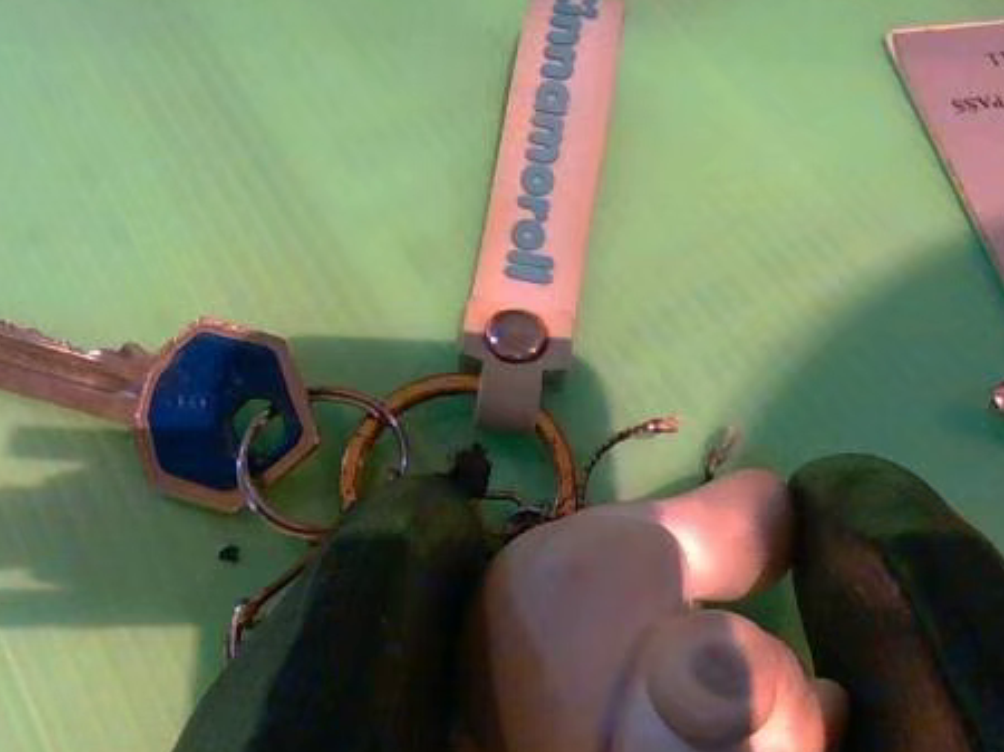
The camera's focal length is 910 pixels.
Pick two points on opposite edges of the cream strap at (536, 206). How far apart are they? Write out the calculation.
Actual size ≈ 1.5 cm
Endpoints: (492, 199), (591, 215)
Size in pixels = √((591 - 492)² + (215 - 199)²) = 100 px
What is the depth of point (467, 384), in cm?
11.9
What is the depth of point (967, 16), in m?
0.176
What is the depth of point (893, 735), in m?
0.075
